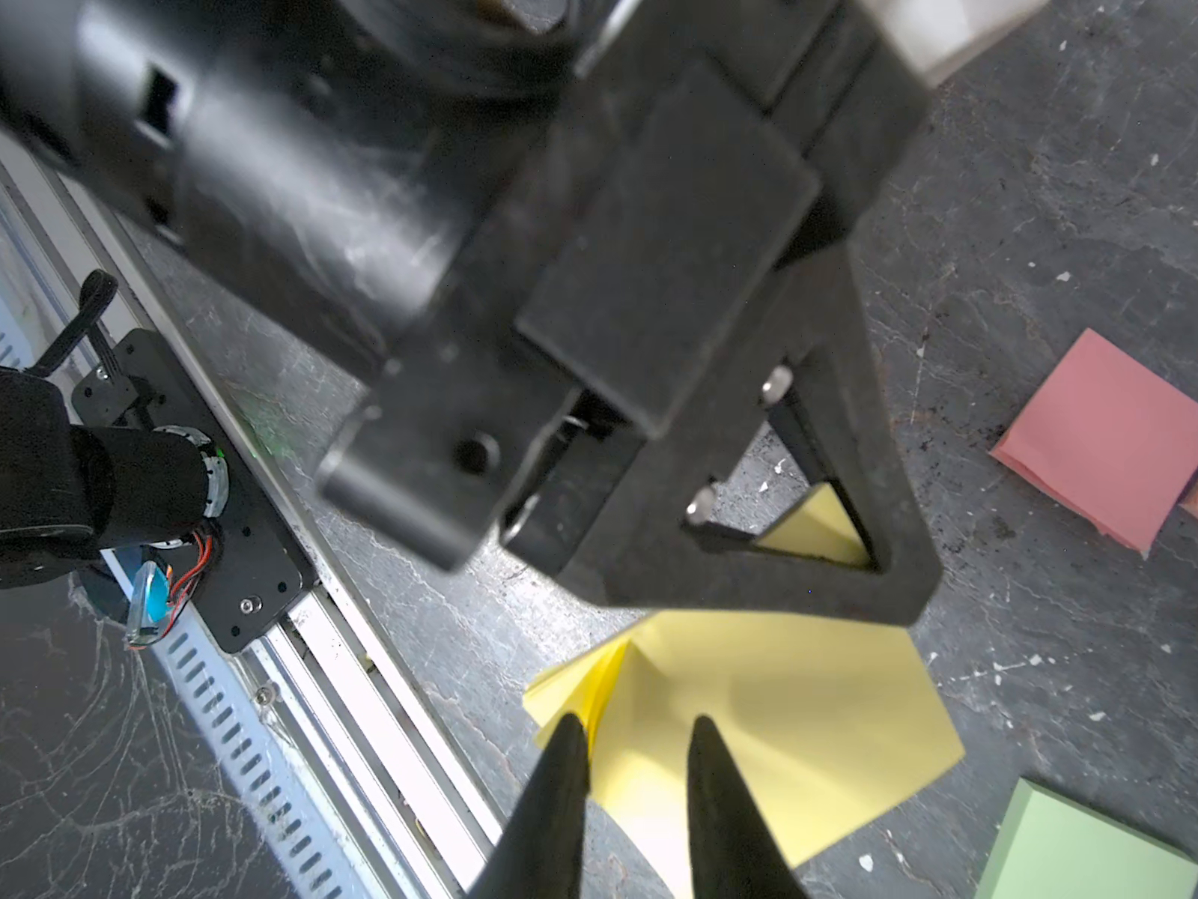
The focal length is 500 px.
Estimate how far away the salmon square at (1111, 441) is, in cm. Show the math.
Real size ≈ 7.8 cm
Opposite edges: (1066, 506), (1157, 375)
Apparent size = √((1157 − 1066)² + (506 − 375)²) = 160 px
Distance from the camera = focal length × real size ÷ apparent size = 500 × 7.8 ÷ 160 = 24.4 cm
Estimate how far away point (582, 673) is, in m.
0.110
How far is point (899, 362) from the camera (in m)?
0.271
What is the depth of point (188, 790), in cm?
31.2
